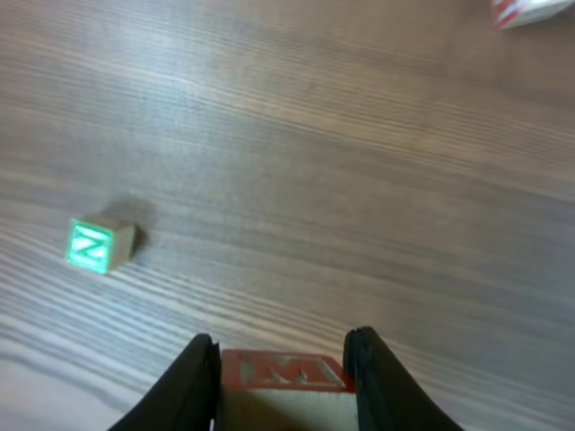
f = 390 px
<question>Give me the range from the camera to the spot at (555, 31). Report lengths in centimeters. No need to be exact.</question>
<answer>That's 23 centimeters.</answer>
<question>Tell me the distance from the viewpoint to the spot at (18, 302). Report lengths in centimeters. No need to be exact.</question>
<answer>The depth is 29 centimeters.</answer>
<question>quick check: the spot at (573, 325) or the spot at (85, 369) closer to cam?</question>
<answer>The closer one is the spot at (573, 325).</answer>
<question>depth from camera for the spot at (229, 304)
Report lengths in centimeters. No need to be exact.</question>
<answer>Somewhere near 28 centimeters.</answer>
<question>Find the depth of the spot at (76, 302). Report lengths in centimeters. No need to be exact.</question>
<answer>It's roughly 29 centimeters from the lens.</answer>
<question>Please verify whether the lens is less than 20 centimeters from the spot at (268, 269).</question>
<answer>No</answer>
<question>Measure the spot at (76, 302) to the spot at (85, 369), straight line. Report lengths in centimeters. No need to be exact.</question>
<answer>Close to 5 centimeters.</answer>
